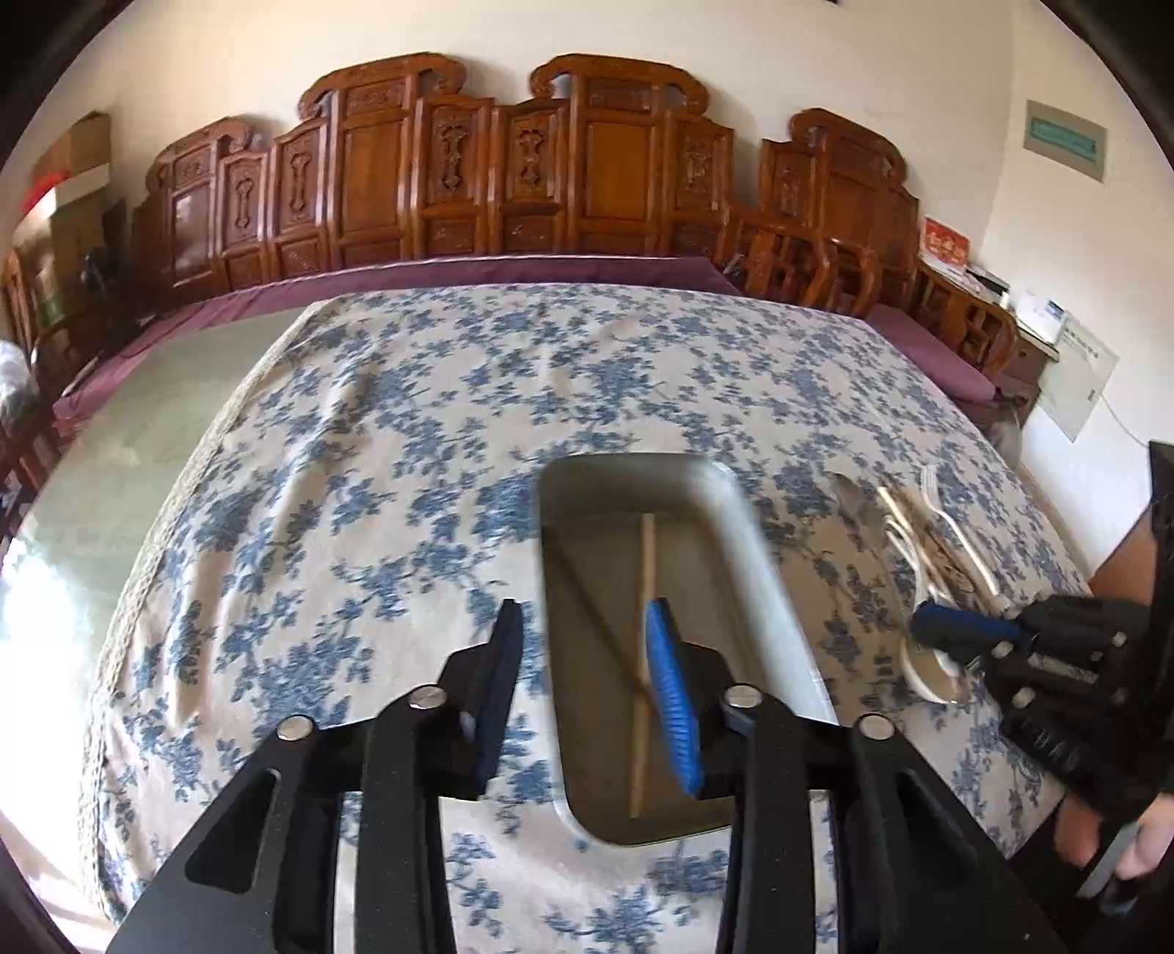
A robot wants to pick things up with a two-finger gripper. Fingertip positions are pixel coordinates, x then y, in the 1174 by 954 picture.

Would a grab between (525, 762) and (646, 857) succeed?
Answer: No

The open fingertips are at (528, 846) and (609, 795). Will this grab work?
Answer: Yes

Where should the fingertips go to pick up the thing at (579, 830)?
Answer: [[543, 840], [597, 804]]

